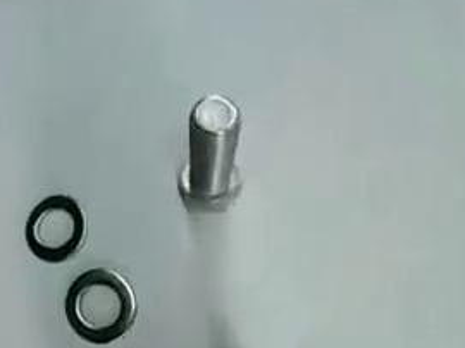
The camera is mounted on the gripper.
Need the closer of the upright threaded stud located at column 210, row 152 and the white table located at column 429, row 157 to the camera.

the upright threaded stud

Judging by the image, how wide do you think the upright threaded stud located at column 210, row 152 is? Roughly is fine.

0.02 m

